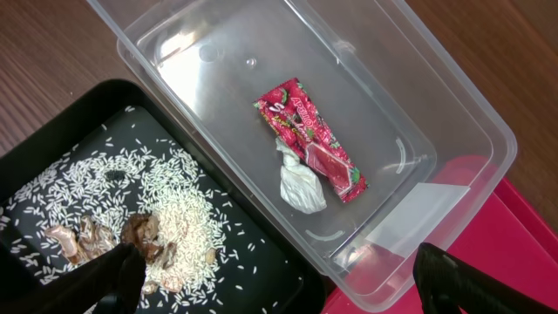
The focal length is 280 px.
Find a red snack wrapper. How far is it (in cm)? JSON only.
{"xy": [288, 109], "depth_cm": 28.0}
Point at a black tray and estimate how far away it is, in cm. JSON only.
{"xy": [289, 278], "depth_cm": 27.8}
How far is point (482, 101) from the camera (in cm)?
22.5
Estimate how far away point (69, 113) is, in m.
0.23
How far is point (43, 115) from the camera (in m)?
0.26
